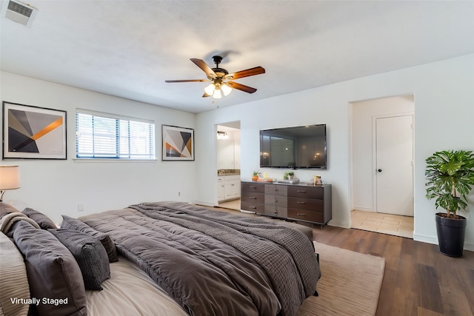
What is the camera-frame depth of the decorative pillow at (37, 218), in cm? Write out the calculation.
Edges: (26, 207), (51, 228)
Actual size parallel to the image plane ≈ 24.6 cm
Size in pixels = √((51 - 26)² + (228 - 207)²) = 33 px
Focal length ≈ 220 px
Distance from the camera = focal length × actual size / size in pixels = 220 × 24.6 / 33 = 164.0 cm
